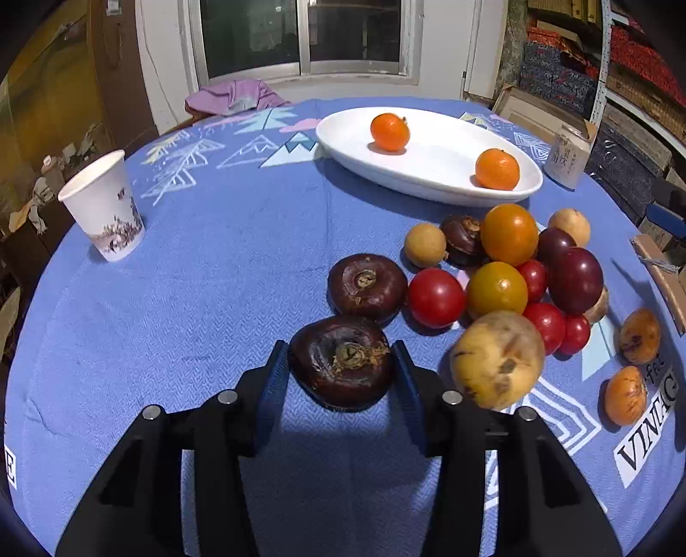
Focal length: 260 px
The dark purple fruit seen at (x=339, y=358) has a width of 1.6 in.
Measured from the camera, the dark purple fruit seen at (x=339, y=358) is 4.1 in away.
Straight-line distance, the dark purple fruit seen at (x=339, y=358) to the white plate seen at (x=434, y=169): 9.1 in.
The white plate has a depth from the camera of 9.7 in.
